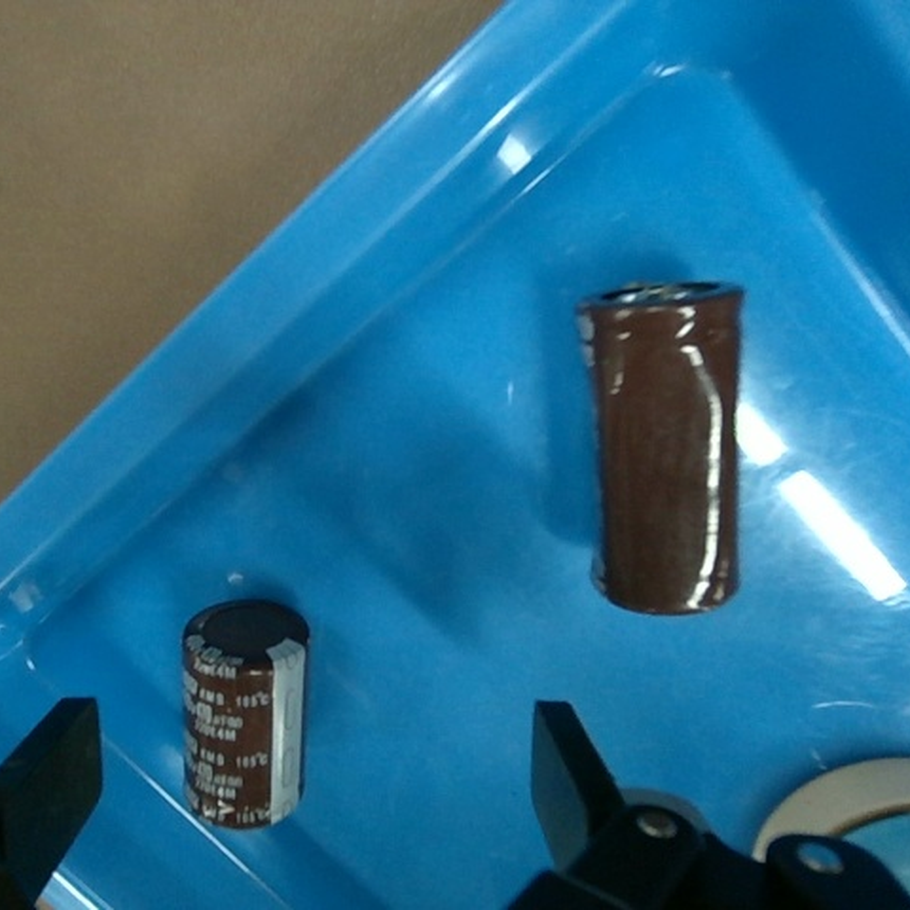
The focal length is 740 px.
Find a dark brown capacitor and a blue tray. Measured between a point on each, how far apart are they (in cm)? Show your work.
Dark brown capacitor: pixel (245, 645), depth ≈ 16.4 cm
Blue tray: pixel (353, 444), depth ≈ 16.8 cm
Offset across the image ≈ 5.1 cm
Depth offset = 16.8 - 16.4 = 0.4 cm
Straight-line distance = √(offset across the image² + depth offset²) = √(5.1² + 0.4²) = 5.1 cm
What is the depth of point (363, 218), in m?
0.124
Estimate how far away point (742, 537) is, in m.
0.165
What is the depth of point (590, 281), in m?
0.151
